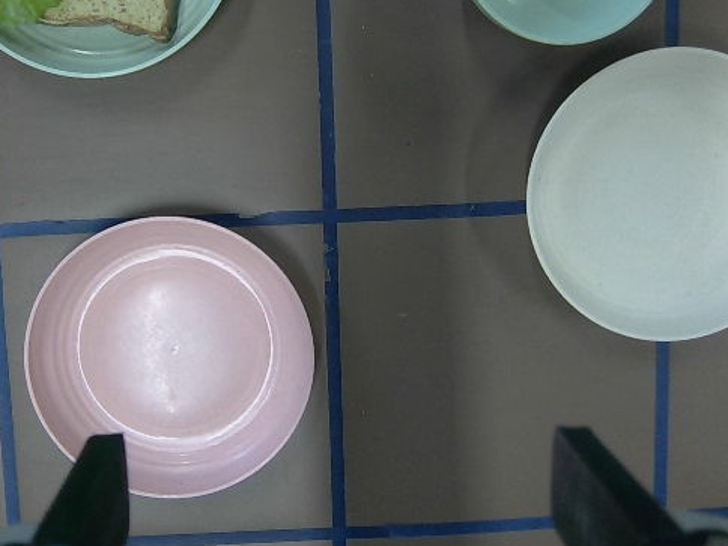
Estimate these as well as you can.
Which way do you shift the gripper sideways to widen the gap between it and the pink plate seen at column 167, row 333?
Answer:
Right
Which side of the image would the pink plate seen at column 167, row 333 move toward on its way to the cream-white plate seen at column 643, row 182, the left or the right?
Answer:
Right
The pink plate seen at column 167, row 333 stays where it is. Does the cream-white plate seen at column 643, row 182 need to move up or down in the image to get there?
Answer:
Down
